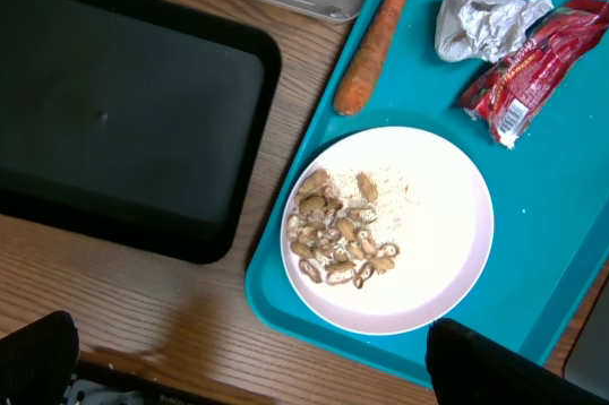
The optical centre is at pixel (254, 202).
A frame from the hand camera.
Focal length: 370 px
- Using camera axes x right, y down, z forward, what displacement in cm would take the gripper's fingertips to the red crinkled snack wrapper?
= (20.2, -11.7, 19.5)
